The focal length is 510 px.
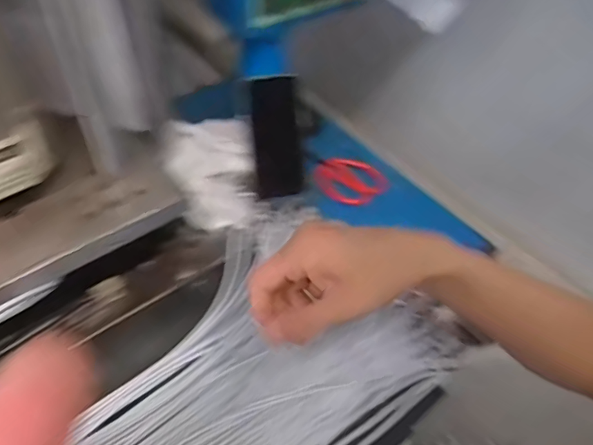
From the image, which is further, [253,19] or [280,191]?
[280,191]

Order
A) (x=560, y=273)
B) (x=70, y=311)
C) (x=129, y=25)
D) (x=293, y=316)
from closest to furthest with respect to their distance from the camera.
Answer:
1. (x=293, y=316)
2. (x=129, y=25)
3. (x=70, y=311)
4. (x=560, y=273)

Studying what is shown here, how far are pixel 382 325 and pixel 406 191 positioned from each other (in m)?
0.227

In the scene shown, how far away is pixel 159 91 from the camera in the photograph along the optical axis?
20.37 inches

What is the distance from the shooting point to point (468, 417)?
1067 millimetres

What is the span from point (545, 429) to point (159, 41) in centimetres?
99.7

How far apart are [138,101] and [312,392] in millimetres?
325

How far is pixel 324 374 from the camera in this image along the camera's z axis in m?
0.472

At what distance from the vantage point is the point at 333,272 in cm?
34.3

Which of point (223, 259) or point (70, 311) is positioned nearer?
point (70, 311)

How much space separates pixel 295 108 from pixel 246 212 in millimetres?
137

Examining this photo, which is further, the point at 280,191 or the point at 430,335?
the point at 280,191

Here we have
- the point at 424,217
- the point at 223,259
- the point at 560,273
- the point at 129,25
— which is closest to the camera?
the point at 129,25

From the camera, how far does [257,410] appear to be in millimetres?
449

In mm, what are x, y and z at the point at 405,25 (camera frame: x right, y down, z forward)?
(116, -209, 538)

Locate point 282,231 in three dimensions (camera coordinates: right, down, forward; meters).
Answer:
(-0.017, 0.011, 0.580)

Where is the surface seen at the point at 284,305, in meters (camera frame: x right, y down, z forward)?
(-0.009, 0.062, 0.376)

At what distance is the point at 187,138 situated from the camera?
605 millimetres

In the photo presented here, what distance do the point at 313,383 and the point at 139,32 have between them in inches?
14.14

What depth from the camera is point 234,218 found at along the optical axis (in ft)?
1.970

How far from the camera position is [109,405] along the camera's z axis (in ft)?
1.538

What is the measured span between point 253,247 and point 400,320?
0.183m

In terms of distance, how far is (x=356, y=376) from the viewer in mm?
479
